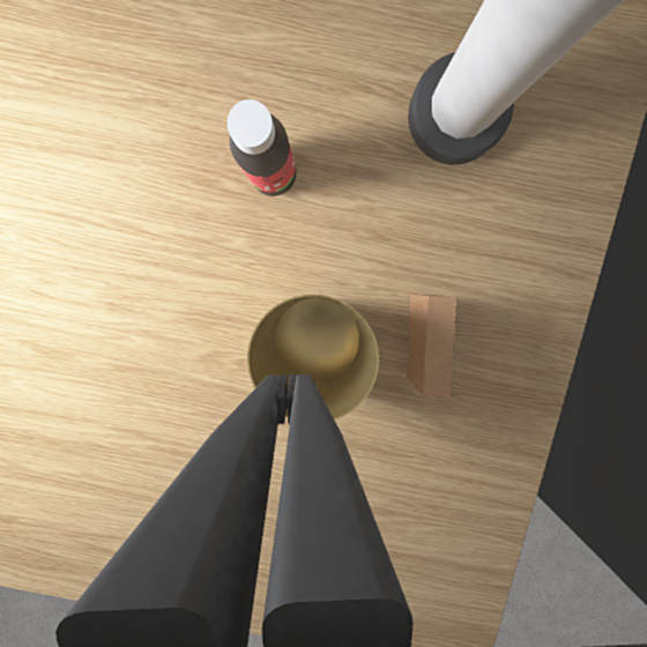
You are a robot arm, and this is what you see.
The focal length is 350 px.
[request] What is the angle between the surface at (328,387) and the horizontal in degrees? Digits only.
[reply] 87
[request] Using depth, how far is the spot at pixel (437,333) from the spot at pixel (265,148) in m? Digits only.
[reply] 0.193
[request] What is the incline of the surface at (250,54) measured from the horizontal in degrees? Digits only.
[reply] 0
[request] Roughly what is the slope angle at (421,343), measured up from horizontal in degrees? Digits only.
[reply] 89
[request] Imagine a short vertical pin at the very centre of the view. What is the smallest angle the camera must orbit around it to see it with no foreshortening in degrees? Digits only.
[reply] 84
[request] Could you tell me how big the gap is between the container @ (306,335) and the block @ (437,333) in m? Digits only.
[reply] 0.046
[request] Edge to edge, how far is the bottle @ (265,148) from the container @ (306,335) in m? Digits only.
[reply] 0.098
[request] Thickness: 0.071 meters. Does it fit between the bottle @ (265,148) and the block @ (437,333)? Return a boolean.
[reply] True
